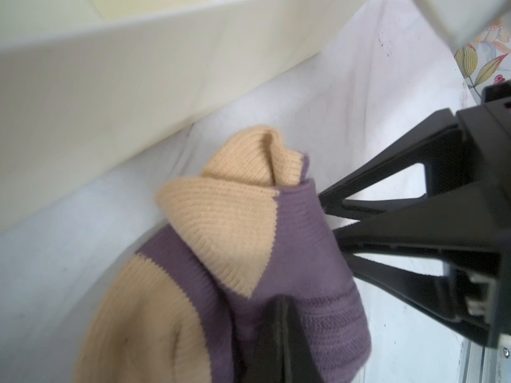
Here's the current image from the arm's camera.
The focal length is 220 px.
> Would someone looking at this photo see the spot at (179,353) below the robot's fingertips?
Yes.
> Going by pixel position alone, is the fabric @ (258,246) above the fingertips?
Yes.
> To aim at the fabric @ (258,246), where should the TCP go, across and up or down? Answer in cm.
Move 0.8 cm left and 3.5 cm up.
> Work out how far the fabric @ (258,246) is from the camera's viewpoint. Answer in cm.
Roughly 7.8 cm from the viewpoint.
